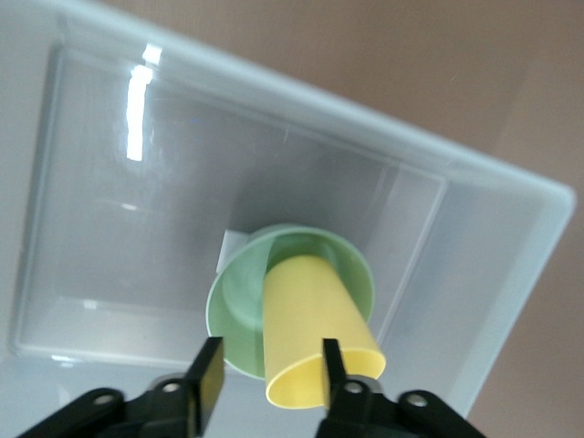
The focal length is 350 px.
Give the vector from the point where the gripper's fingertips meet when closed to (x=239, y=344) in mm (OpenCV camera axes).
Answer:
(-30, 27, 95)

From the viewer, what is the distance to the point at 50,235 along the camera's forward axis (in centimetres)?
23.7

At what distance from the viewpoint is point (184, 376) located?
0.123m

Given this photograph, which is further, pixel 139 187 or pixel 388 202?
pixel 388 202

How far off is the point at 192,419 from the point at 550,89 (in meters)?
0.348

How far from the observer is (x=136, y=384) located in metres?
0.286

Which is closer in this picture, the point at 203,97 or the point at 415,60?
the point at 203,97

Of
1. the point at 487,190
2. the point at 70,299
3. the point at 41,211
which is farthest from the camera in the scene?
the point at 487,190

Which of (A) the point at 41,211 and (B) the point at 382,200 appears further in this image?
(B) the point at 382,200

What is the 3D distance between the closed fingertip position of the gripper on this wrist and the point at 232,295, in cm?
11.1

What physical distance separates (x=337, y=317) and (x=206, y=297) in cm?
11.9

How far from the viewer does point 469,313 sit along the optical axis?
28.2 centimetres

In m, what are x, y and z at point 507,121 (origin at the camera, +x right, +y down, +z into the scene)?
(0.176, -0.084, 0.290)

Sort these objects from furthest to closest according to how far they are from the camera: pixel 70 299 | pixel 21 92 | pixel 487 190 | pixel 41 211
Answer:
pixel 487 190, pixel 70 299, pixel 41 211, pixel 21 92

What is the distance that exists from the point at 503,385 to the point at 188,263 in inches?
14.84

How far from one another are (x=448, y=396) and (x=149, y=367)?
0.806 ft

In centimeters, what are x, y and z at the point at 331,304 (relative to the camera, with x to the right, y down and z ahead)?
(2.2, 4.9, 21.5)

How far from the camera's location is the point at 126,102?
8.70 inches

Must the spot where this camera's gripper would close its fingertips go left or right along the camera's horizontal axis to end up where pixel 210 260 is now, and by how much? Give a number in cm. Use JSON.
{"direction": "left", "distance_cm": 5.4}

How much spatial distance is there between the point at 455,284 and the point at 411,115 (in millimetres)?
145

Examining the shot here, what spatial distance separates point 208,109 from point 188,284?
130 mm

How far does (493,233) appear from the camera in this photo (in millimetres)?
280

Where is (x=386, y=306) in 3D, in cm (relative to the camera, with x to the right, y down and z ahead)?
(8.3, 7.5, 32.0)

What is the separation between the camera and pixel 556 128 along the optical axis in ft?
0.995

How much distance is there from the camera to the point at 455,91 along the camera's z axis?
27.1 cm

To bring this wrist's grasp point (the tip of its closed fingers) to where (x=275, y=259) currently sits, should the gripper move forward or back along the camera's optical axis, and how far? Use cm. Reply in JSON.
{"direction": "forward", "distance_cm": 10.7}

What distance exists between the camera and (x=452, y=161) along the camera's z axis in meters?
0.286
